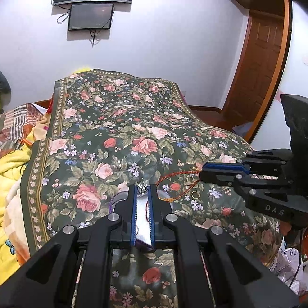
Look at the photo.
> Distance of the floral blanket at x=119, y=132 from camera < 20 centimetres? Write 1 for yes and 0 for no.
0
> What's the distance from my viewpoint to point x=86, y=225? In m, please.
Somewhere near 0.190 metres.
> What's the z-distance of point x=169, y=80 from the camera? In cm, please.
Looks like 163.1 centimetres.
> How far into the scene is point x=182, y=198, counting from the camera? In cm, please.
I'd estimate 27.7 centimetres.
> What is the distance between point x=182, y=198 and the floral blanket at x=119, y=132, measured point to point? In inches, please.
Close to 8.2 inches.
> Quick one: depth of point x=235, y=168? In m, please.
Close to 0.150 metres.
